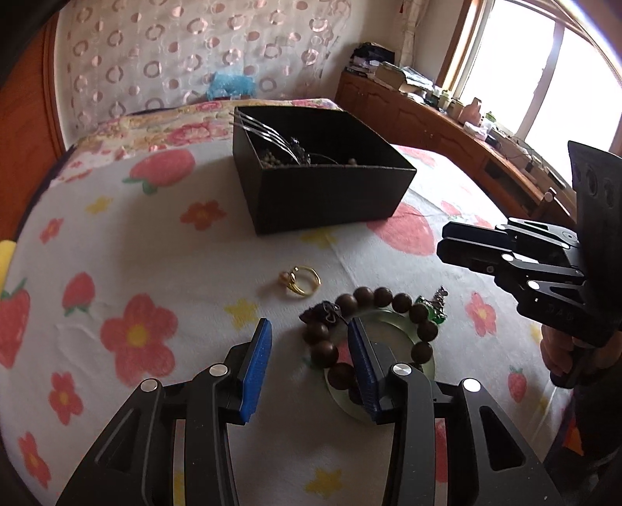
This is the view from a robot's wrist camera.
<question>Does the camera see the spot at (325, 405) from a shorter distance than the spot at (363, 157)?</question>
<answer>yes</answer>
<question>How far back from the spot at (206, 160) is the spot at (510, 193) along the optical axis? Roughly is fine.</question>
<answer>664mm</answer>
<question>Find out if the spot at (323, 268) is farther than 400mm from the camera</question>
<answer>no</answer>
